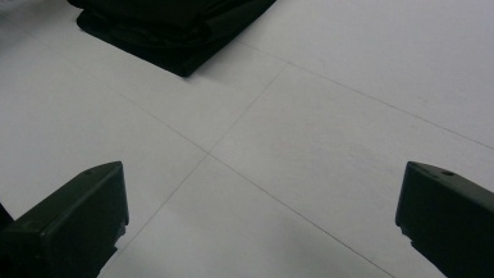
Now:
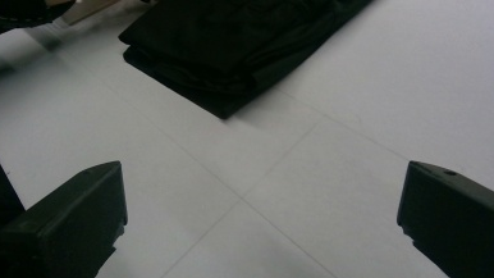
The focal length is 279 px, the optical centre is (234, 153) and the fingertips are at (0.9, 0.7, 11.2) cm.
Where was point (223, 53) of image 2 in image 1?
[178, 7]
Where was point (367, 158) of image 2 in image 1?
[333, 100]
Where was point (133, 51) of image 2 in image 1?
[88, 17]
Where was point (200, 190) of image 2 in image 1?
[166, 150]
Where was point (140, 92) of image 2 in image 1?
[99, 60]
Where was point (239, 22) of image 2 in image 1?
out of view
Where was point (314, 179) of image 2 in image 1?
[280, 127]
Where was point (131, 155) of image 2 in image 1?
[94, 124]
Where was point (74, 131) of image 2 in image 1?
[33, 106]
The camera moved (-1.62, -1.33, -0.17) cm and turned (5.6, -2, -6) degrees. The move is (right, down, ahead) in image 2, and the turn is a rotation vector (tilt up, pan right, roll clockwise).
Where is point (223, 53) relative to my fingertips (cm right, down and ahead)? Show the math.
In image 1: (178, 7)
Lens distortion: small
Without the rotation = (178, 7) rotated by (-5.6, 2, 6) degrees = (204, 37)
Shift in x = 204 - 223 = -19 px
Pixels from centre = 204 - 234 = -30 px
Depth = (focal length × move right - pixels from centre × move ahead) / shift = (279 × (-1.62) - (-30) × (-0.17)) / (-19) = (-451.98 - 5.1) / (-19) = -457.08 / (-19) = 24.1 cm
Right of the camera = (x - centre x) × depth / focal length = (223 - 234) × 24.1 / 279 = -1.0 cm
Down from the camera = (y - centre y) × depth / focal length = (53 - 153) × 24.1 / 279 = -8.6 cm
From the fingertips = (right, down, depth) - fingertips = (-1.0, -8.6, 24.1) - (0.9, 0.7, 11.2) = (-1.9, -9.3, 12.9) cm
Is that point where the fingertips would close? no
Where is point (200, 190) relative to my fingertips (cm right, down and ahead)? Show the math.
In image 1: (166, 150)
Lens distortion: small
Without the rotation = (166, 150) rotated by (-5.6, 2, 6) degrees = (175, 171)
Shift in x = 175 - 200 = -25 px
Pixels from centre = 175 - 234 = -59 px
Depth = (focal length × move right - pixels from centre × move ahead) / shift = (279 × (-1.62) - (-59) × (-0.17)) / (-25) = (-451.98 - 10.03) / (-25) = -462.01 / (-25) = 18.5 cm
Right of the camera = (x - centre x) × depth / focal length = (200 - 234) × 18.5 / 279 = -2.3 cm
Down from the camera = (y - centre y) × depth / focal length = (190 - 153) × 18.5 / 279 = 2.5 cm
From the fingertips = (right, down, depth) - fingertips = (-2.3, 2.5, 18.5) - (0.9, 0.7, 11.2) = (-3.2, 1.8, 7.3) cm
Is that point where the fingertips would close? no
